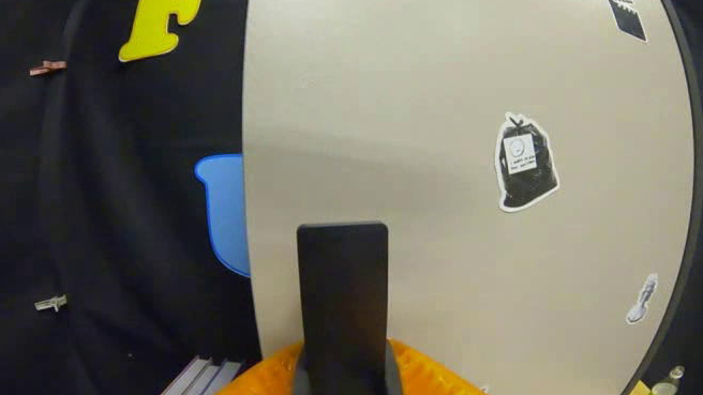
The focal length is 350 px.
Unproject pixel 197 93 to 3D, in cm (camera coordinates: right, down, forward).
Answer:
(-32.2, -24.9, 65.7)

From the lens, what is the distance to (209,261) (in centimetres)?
69.1

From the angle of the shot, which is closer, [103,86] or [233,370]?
[233,370]

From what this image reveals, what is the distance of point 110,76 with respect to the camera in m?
0.643

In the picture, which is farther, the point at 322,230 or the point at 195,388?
the point at 195,388

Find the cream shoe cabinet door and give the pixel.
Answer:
[450,119]

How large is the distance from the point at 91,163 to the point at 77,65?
0.307 meters

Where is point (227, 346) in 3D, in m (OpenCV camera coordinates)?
(-0.284, 0.393, 0.705)

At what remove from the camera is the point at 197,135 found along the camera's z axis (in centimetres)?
66.9

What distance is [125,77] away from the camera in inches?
25.46

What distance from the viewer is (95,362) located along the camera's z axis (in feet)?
2.155

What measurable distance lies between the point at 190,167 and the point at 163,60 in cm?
29.1

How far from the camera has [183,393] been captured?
372 mm

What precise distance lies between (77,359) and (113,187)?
1.869 ft

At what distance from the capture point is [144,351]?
69.4 cm

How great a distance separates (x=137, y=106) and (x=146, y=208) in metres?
0.263

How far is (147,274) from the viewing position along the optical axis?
683 millimetres

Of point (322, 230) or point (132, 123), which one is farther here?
point (132, 123)
